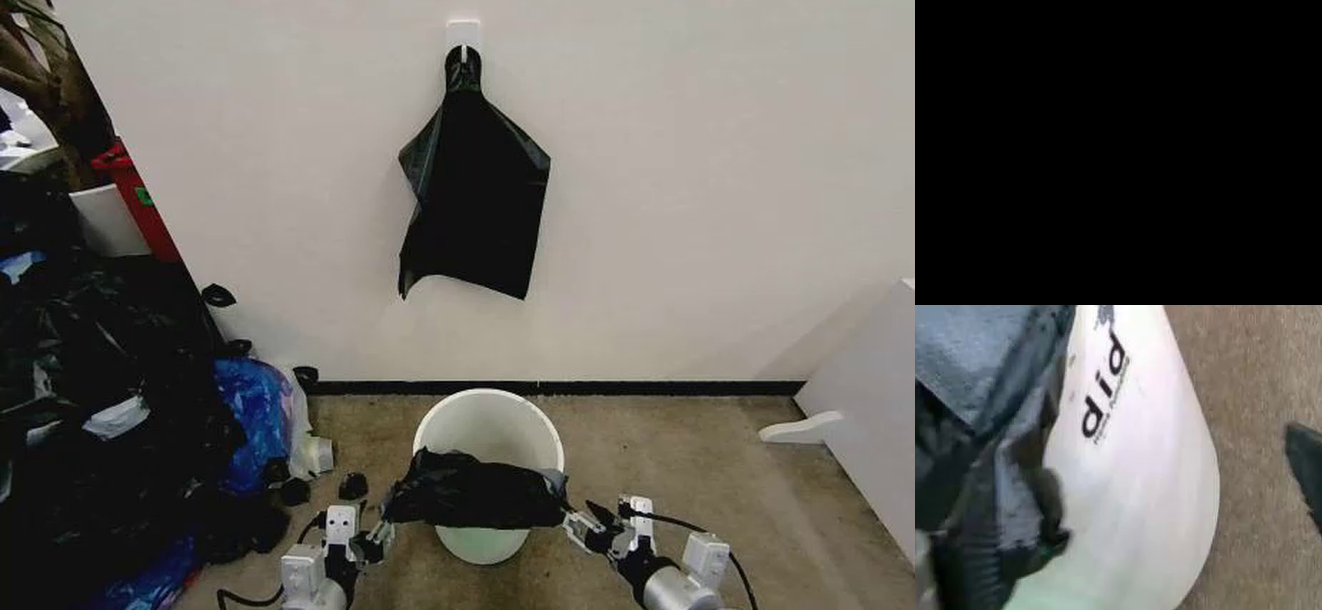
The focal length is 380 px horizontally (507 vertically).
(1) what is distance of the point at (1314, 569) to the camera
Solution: Approximately 0.309 m
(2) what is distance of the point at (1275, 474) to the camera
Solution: Approximately 0.347 m
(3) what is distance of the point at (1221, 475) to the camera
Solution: Approximately 0.371 m
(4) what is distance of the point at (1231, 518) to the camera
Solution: Approximately 0.353 m
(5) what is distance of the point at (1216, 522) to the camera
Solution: Approximately 0.358 m
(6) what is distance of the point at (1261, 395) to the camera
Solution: Approximately 0.378 m
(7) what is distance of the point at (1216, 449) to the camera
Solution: Approximately 0.382 m
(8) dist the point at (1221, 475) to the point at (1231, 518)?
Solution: Approximately 0.034 m
